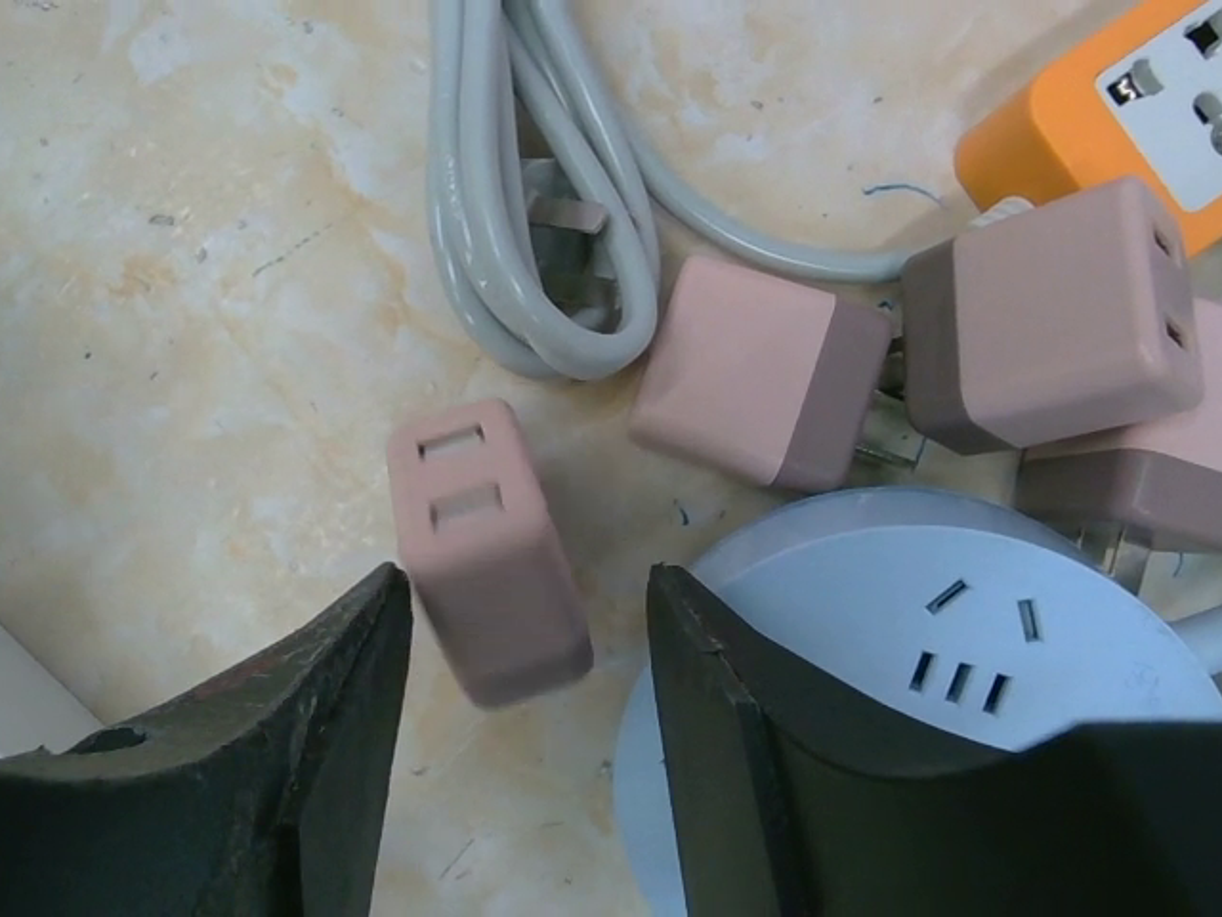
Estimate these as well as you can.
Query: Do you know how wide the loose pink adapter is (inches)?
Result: 1.0
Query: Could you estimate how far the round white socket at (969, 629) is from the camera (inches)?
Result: 5.4
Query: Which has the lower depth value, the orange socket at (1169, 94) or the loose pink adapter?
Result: loose pink adapter
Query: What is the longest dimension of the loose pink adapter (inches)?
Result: 2.1
